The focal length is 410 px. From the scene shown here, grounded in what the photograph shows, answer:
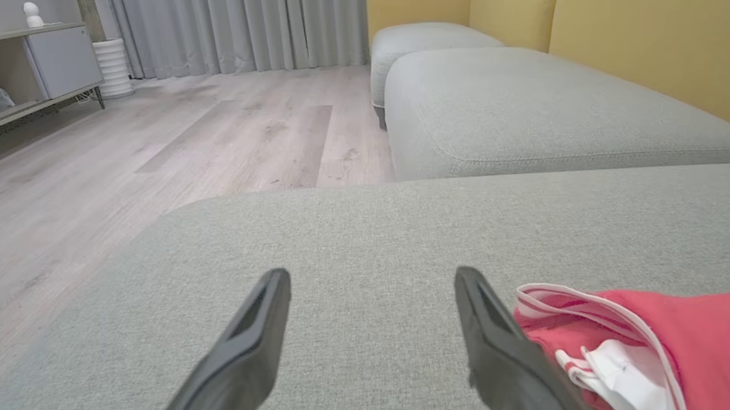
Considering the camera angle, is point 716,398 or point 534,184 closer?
point 716,398

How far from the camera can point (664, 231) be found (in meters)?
0.327

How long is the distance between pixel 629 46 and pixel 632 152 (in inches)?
24.74

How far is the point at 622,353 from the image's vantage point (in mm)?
181

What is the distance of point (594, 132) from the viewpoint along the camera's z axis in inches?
26.48

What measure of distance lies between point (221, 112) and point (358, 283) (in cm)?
235.9

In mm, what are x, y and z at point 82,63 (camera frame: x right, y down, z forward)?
(-1643, -820, 2486)

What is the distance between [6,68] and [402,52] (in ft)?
6.528

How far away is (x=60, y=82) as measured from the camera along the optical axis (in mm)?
2293

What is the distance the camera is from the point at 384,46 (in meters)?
2.041

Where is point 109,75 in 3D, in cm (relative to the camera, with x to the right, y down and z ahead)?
(-172.2, -86.9, 288.5)

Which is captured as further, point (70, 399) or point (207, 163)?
point (207, 163)

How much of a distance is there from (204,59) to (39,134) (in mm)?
1676

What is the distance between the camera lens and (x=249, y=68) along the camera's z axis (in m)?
3.673

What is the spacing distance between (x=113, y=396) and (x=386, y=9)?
9.839 feet

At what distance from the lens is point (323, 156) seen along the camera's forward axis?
167.3 centimetres

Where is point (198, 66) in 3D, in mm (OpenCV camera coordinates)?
(-1410, -1167, 3651)

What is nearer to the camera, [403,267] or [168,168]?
[403,267]

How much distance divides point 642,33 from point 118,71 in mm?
3080

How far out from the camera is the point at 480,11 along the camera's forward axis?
95.64 inches

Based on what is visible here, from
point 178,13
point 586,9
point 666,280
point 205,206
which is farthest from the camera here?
point 178,13

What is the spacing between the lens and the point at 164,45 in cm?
357.1

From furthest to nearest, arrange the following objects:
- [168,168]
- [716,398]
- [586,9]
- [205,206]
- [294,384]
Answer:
[168,168]
[586,9]
[205,206]
[294,384]
[716,398]
